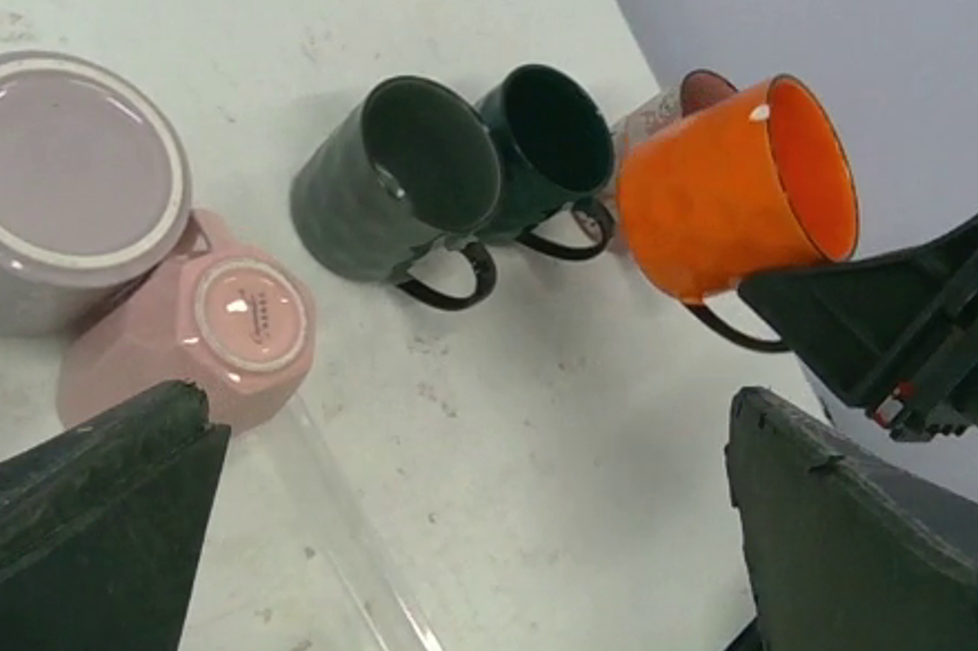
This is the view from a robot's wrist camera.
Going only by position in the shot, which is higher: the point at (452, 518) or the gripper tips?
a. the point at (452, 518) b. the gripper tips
b. the gripper tips
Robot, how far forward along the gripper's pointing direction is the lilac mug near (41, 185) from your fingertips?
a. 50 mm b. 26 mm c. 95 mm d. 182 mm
d. 182 mm
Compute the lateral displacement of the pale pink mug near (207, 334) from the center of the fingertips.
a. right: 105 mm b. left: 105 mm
b. left: 105 mm
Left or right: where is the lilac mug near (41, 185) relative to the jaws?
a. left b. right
a. left
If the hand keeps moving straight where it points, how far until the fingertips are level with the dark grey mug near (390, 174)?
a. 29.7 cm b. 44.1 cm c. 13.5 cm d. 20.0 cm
a. 29.7 cm
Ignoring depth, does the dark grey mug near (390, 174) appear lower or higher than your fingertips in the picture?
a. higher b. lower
a. higher
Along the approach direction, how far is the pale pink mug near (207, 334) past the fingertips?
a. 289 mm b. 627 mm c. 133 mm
c. 133 mm
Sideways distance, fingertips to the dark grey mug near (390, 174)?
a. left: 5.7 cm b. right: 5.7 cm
a. left: 5.7 cm
